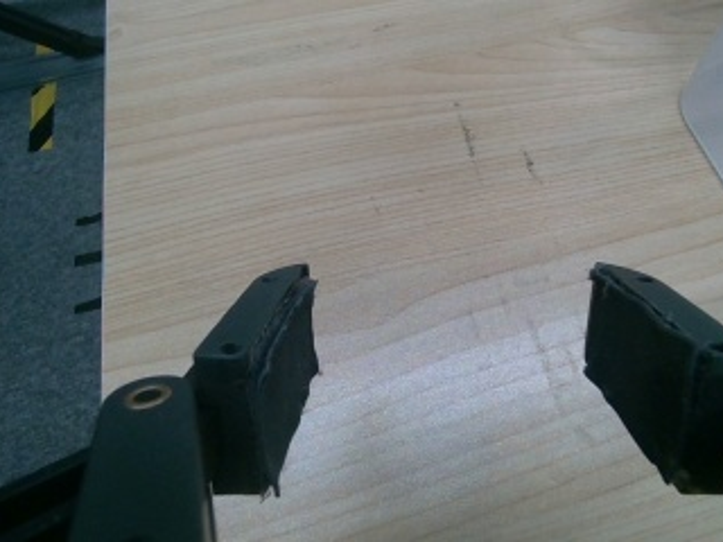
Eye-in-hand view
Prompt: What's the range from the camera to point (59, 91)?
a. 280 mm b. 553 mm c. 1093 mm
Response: c

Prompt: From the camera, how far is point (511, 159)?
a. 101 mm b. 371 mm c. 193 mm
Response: c

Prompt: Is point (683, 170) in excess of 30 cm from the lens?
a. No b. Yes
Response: a

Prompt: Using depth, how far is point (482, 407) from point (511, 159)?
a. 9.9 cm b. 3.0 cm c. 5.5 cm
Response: a

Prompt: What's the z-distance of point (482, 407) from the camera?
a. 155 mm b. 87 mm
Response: a

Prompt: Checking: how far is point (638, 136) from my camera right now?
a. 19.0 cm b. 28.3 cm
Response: a

